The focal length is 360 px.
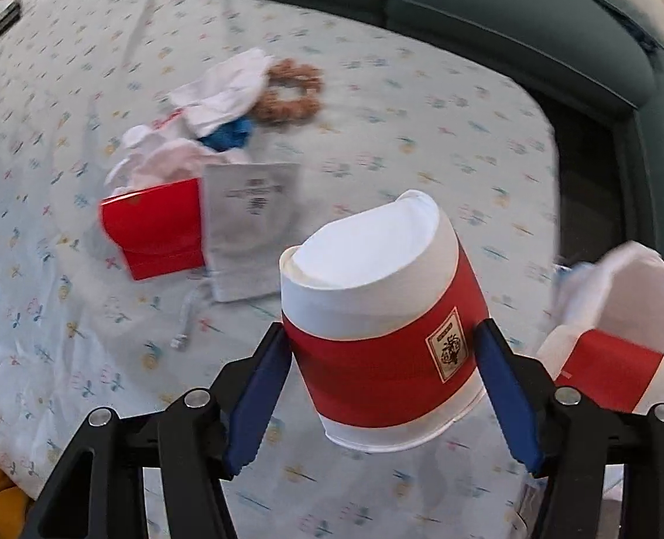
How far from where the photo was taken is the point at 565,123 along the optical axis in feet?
3.040

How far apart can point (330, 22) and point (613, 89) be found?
0.725 meters

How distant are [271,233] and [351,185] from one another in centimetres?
7.7

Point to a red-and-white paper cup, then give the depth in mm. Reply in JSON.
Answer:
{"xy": [379, 325], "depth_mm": 98}

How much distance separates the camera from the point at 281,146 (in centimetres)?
29.5

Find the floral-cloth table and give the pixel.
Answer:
[16, 261]

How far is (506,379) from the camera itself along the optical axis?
0.277ft

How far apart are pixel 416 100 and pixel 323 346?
0.304m

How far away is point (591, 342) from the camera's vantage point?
0.151m

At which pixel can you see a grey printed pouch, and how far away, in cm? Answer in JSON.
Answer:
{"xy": [252, 226], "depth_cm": 25.0}

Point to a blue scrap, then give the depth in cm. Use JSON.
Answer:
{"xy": [227, 136], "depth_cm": 27.0}

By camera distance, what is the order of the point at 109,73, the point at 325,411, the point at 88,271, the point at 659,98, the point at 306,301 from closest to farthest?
the point at 306,301
the point at 325,411
the point at 88,271
the point at 109,73
the point at 659,98

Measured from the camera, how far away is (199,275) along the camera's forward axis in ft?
0.839

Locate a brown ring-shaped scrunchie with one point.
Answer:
[288, 95]

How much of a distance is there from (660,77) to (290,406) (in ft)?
3.590

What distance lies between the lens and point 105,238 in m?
0.256

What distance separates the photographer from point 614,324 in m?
0.361

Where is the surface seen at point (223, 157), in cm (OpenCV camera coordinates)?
(-8.7, -8.6, 26.5)

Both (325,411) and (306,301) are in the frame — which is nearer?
(306,301)

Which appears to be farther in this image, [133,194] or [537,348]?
[537,348]

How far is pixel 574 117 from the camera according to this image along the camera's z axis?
36.63 inches

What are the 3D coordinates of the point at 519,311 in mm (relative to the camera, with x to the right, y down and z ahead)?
(151, 38, 266)
